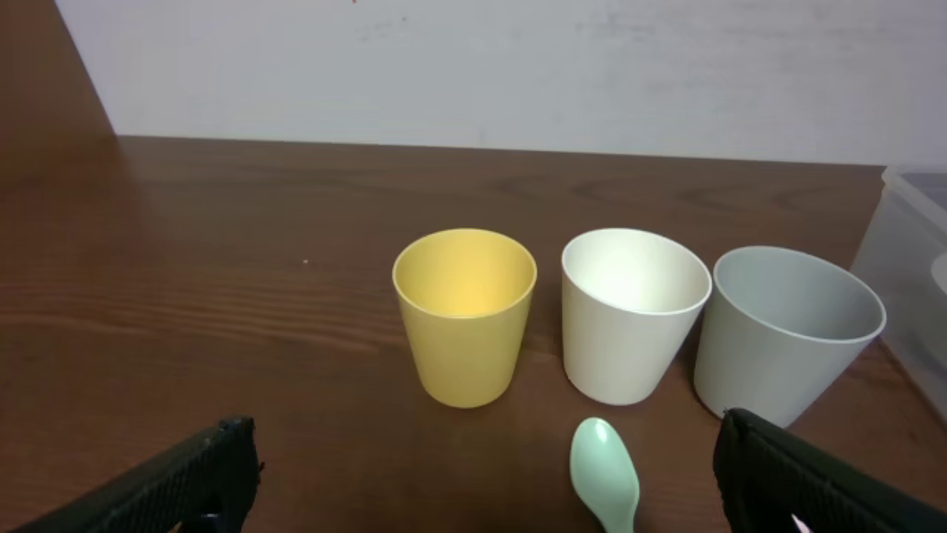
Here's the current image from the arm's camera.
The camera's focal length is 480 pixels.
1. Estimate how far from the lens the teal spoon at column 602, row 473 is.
Roughly 239mm.
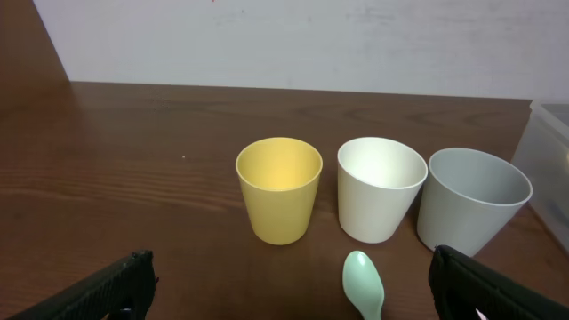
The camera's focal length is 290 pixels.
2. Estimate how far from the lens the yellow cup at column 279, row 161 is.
Roughly 293mm.
